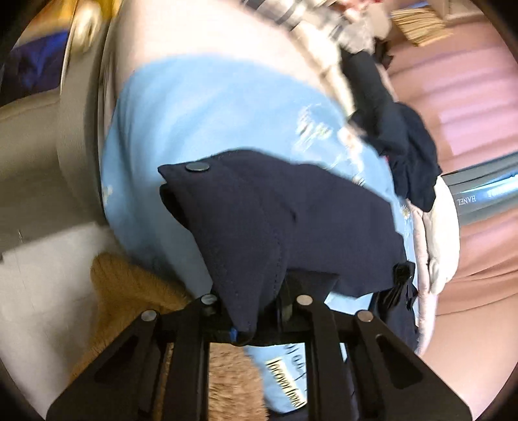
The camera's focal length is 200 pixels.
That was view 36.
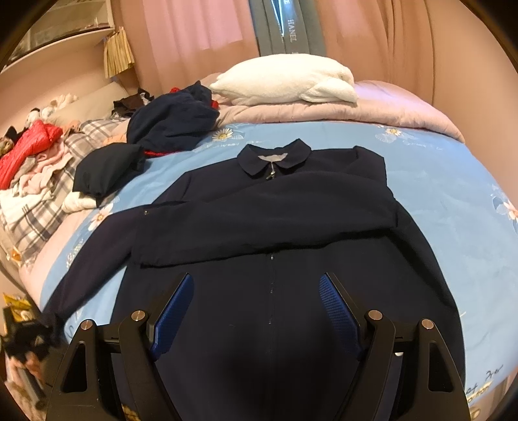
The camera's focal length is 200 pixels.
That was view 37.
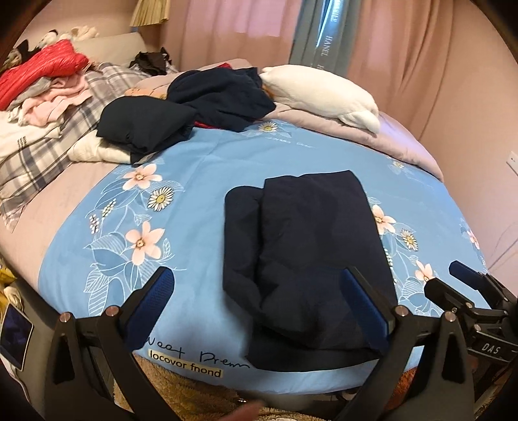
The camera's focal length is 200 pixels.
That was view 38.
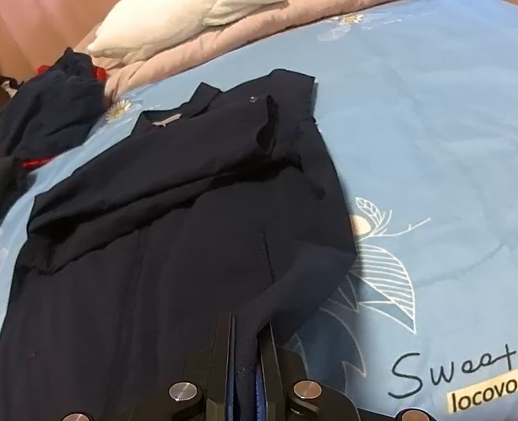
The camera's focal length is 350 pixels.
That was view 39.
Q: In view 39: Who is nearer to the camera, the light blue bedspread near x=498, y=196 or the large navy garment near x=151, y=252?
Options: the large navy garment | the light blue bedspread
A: the light blue bedspread
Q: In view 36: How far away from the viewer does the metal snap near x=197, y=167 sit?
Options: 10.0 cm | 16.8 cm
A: 10.0 cm
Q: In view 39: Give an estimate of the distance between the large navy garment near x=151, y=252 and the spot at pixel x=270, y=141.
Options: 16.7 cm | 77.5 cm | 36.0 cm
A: 16.7 cm
